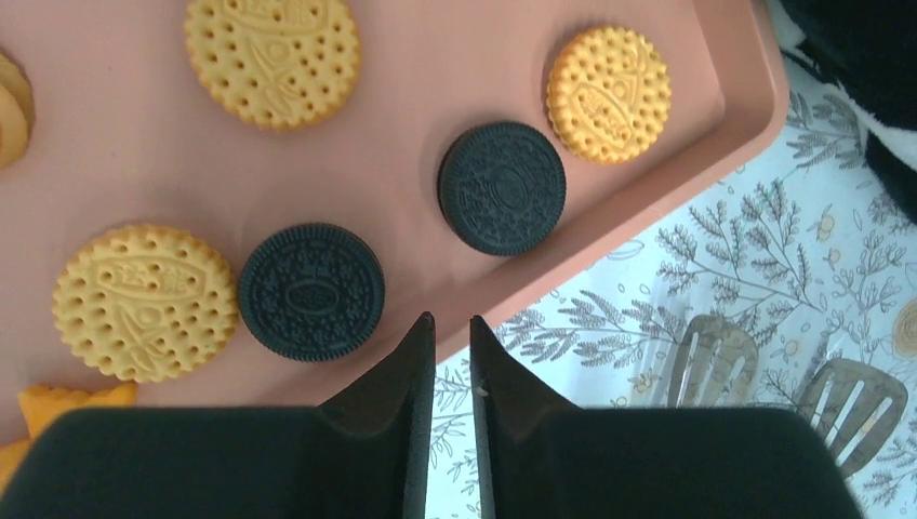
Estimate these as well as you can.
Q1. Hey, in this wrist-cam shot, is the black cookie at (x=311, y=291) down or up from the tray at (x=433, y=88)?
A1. down

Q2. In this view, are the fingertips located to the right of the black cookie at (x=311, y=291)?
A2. yes

